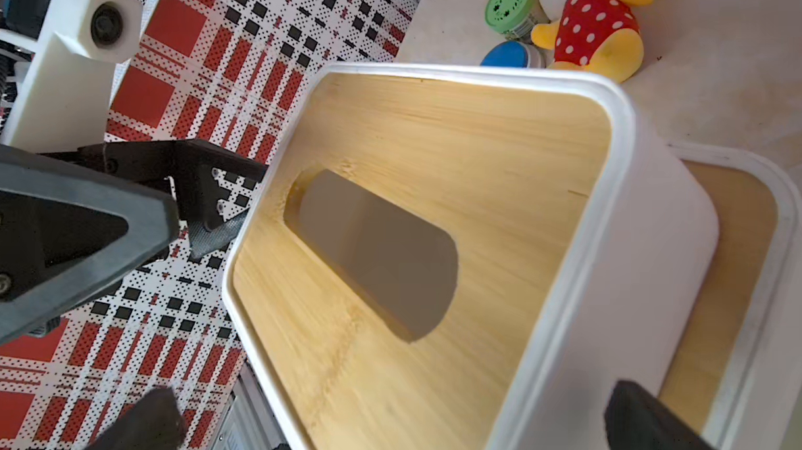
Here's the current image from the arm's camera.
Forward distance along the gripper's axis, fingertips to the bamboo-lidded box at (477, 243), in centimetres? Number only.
3.2
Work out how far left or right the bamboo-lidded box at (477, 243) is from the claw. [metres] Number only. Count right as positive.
+0.024
